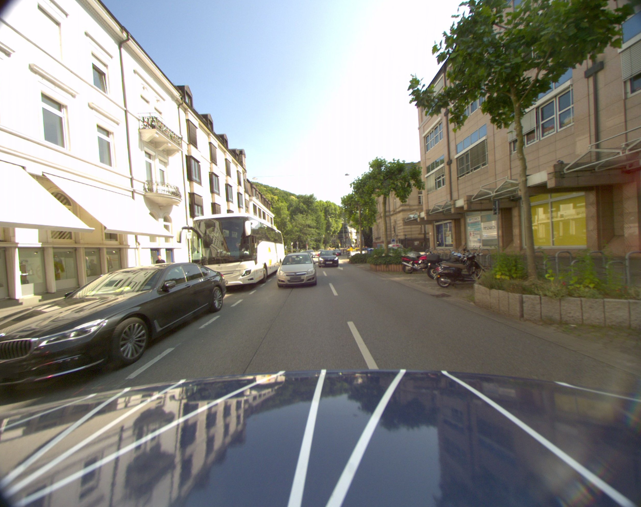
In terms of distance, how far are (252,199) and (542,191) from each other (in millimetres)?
38498

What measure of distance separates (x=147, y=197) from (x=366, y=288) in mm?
14739

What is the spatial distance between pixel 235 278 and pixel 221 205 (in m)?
19.9

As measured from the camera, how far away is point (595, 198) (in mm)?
10502

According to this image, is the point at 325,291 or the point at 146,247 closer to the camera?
the point at 325,291

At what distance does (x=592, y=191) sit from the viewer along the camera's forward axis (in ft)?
34.6

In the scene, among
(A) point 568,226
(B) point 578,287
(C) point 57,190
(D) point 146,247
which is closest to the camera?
(B) point 578,287

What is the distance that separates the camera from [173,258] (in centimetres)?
1779

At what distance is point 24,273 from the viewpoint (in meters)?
9.31

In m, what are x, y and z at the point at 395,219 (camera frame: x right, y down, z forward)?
(13.15, -5.79, 40.38)

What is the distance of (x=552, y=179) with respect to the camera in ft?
30.3

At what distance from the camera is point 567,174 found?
8968mm

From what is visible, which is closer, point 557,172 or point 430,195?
point 557,172

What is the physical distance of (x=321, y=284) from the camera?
1128 cm

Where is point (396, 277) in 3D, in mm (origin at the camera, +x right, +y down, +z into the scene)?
(4152, 1281, 12661)

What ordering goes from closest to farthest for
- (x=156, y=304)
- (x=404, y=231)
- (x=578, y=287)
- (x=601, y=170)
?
(x=156, y=304) < (x=578, y=287) < (x=601, y=170) < (x=404, y=231)

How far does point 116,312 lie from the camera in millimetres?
3644

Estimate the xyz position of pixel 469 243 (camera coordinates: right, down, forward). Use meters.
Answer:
(12.79, -0.85, 19.84)

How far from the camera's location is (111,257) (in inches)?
518

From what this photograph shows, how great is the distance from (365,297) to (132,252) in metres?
13.9

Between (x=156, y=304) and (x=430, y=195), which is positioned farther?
(x=430, y=195)

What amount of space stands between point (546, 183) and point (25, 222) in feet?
60.5

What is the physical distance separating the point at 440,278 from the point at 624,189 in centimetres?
914
